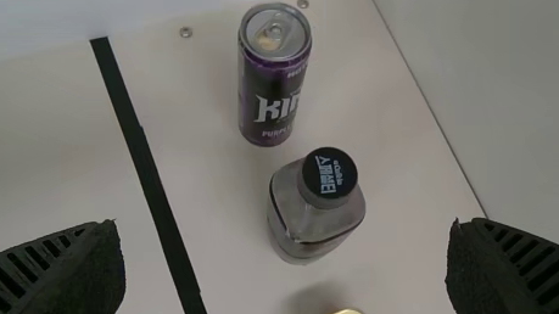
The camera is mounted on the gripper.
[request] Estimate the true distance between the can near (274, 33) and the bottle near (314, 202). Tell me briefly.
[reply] I get 0.139 m.
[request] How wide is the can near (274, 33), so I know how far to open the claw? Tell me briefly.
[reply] About 0.053 m, judging by the image.
